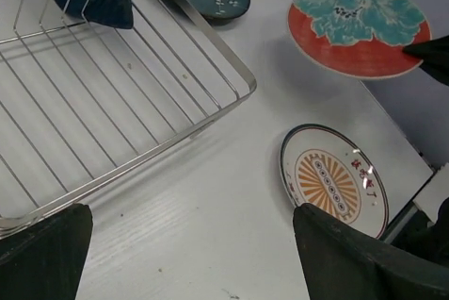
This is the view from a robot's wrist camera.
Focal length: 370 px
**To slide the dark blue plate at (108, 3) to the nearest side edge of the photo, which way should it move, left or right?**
Left

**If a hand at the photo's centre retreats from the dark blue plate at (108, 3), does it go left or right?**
Right

